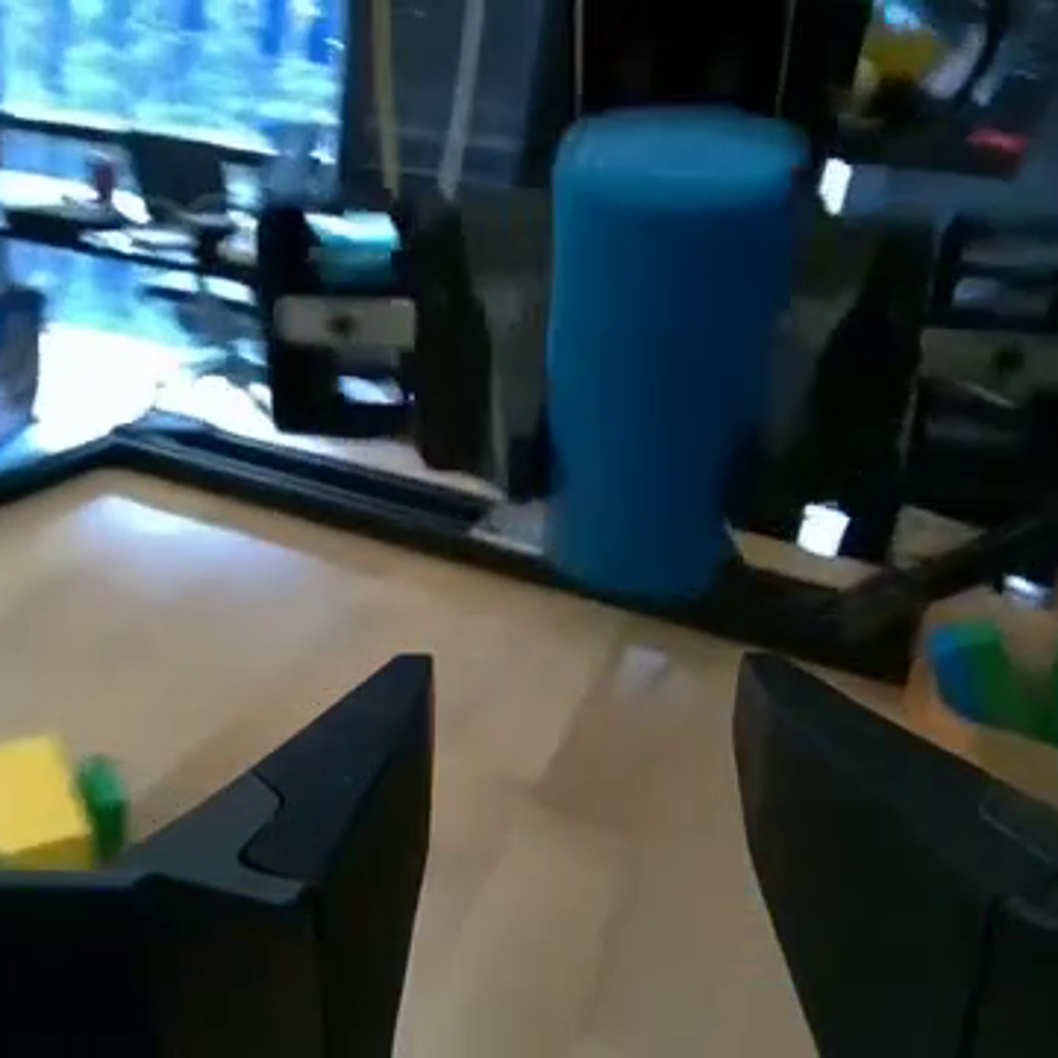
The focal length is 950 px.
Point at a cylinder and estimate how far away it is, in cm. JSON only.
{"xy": [674, 174], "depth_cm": 10.8}
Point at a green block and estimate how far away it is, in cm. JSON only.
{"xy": [98, 783], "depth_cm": 34.4}
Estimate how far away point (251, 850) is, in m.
0.06
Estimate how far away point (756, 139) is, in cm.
11.4
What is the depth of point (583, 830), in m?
0.40
